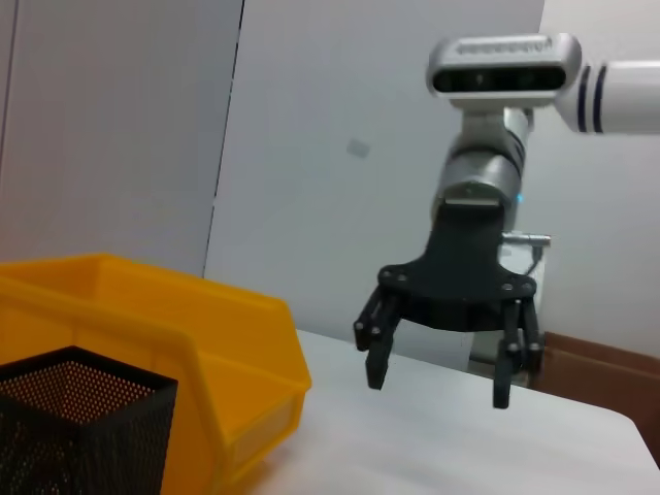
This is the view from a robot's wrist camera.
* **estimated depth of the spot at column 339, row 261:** 90.3 centimetres
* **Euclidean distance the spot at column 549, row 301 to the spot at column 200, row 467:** 264.9 centimetres
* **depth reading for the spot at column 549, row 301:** 280.5 centimetres
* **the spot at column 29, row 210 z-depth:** 58.2 centimetres
